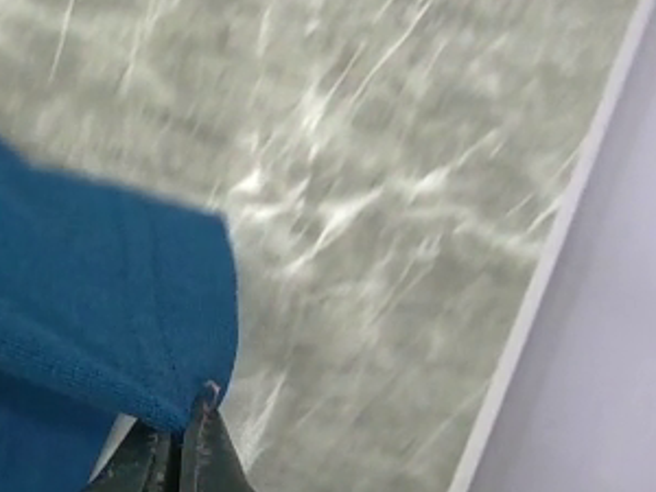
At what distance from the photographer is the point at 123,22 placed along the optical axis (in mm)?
213

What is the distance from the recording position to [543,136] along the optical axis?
262 millimetres

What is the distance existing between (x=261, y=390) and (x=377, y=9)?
0.108 metres

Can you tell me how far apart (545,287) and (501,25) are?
0.076 metres

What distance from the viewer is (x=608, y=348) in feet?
0.844

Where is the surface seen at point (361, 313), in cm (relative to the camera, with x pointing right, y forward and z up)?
(0.8, 23.0, -1.8)

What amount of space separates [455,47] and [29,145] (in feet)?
0.401

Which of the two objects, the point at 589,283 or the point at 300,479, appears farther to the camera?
the point at 589,283

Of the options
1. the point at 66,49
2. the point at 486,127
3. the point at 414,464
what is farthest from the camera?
the point at 486,127

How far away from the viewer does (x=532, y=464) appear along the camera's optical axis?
0.250 meters

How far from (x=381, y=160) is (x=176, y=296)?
78mm

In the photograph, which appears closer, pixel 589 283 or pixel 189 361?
pixel 189 361

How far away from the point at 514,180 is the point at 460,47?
0.133 feet

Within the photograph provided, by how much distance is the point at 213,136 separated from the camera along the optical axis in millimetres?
219

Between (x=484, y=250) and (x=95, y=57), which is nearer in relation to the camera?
(x=95, y=57)

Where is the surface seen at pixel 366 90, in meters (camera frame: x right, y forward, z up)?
(0.010, 0.239, 0.041)

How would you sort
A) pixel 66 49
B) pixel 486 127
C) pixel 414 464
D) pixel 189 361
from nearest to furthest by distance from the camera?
pixel 189 361 < pixel 66 49 < pixel 414 464 < pixel 486 127

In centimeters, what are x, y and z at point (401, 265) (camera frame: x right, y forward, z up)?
(1.9, 23.7, -0.6)

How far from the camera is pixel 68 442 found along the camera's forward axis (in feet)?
0.572

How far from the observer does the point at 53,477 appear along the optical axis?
174 millimetres

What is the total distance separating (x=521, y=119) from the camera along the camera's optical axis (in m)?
0.259

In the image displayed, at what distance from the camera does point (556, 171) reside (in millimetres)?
262

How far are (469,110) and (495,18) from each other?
0.029 m
